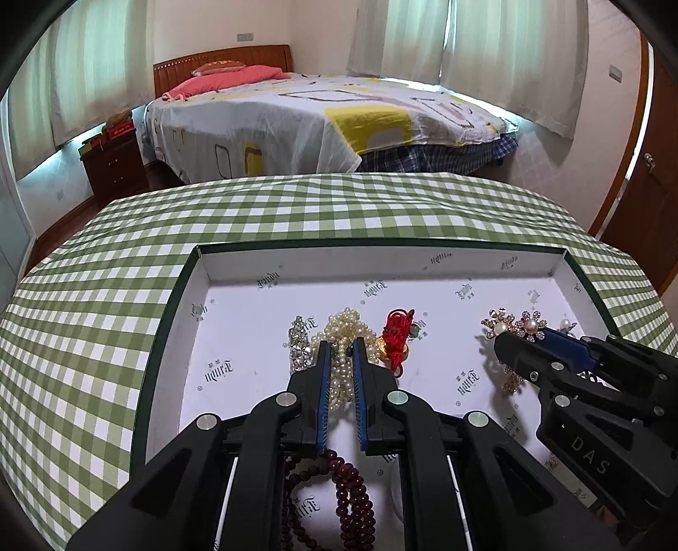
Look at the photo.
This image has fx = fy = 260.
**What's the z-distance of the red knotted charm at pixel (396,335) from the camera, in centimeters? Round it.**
About 15 centimeters.

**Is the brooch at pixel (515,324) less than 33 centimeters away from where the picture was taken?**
Yes.

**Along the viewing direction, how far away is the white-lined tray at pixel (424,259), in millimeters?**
About 185 millimeters.

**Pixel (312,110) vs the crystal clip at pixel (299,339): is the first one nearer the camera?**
No.

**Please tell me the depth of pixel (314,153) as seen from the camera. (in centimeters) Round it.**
About 39 centimeters.

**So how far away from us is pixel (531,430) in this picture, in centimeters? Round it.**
About 11 centimeters.

